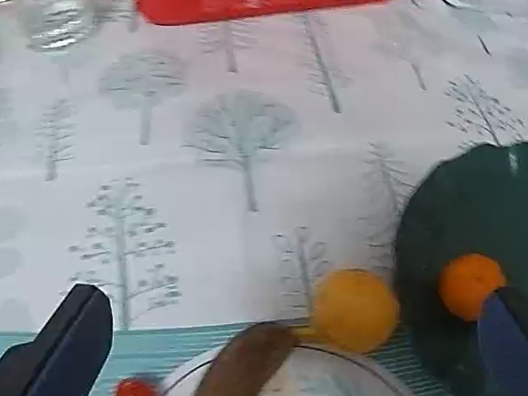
Which direction, left or right, is a sideways-moving arm going if it passes over the yellow orange at <355, 309> before the mandarin at <471, 284>?
Answer: right
If you packed items into a bag while scanning the picture left to right, would the yellow orange at <355, 309> go in after the mandarin at <471, 284>?
Answer: no
